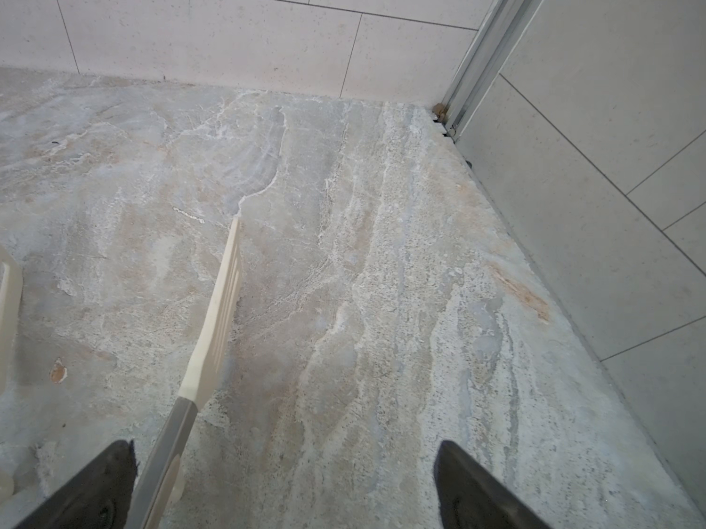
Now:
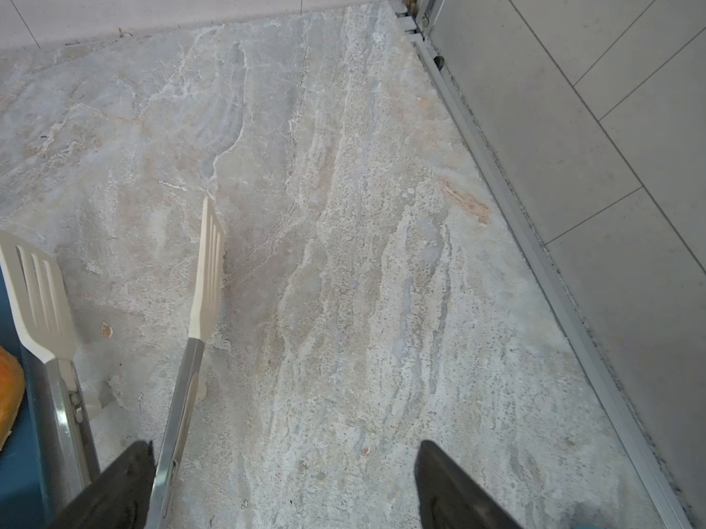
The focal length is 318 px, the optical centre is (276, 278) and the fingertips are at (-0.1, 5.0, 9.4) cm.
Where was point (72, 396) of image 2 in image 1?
out of view
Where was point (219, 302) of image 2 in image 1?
[223, 359]
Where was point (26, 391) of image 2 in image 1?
out of view
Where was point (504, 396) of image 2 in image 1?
out of view
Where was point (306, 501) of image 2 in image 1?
out of view
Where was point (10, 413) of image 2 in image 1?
out of view
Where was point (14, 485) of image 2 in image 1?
out of view
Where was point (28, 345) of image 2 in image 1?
out of view
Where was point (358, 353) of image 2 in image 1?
[406, 464]
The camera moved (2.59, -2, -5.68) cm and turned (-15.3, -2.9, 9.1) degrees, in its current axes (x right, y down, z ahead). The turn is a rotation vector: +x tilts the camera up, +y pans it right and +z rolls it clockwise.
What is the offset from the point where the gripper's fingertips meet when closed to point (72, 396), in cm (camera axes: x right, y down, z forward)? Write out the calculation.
Same point in image 1: out of view, so can't triangulate
Depth ≈ 19.9 cm
Right of the camera ≈ -12.7 cm
Down from the camera ≈ 6.9 cm
Offset = (right, down, depth) - fingertips = (-12.7, 6.9, 19.9) - (-0.1, 5.0, 9.4) = (-12.6, 1.9, 10.5) cm
Between the fingers? no
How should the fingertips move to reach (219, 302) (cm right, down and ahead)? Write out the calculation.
Same point in image 1: (223, 359)
Lens distortion: small
Without the rotation = (223, 359) rotated by (15.3, 2.9, -9.1) degrees = (247, 278)
Parallax in x = 247 - 219 = 28 px
Pixels from centre = 247 - 276 = -29 px
Depth = (focal length × move right - pixels from centre × move ahead) / parallax = (318 × 2.59 - (-29) × (-5.68)) / 28 = (823.62 - 164.72) / 28 = 658.9 / 28 = 23.5 cm
Right of the camera ≈ -4.2 cm
Down from the camera ≈ 1.6 cm
Offset = (right, down, depth) - fingertips = (-4.2, 1.6, 23.5) - (-0.1, 5.0, 9.4) = (-4.1, -3.4, 14.1) cm
Between the fingers? no
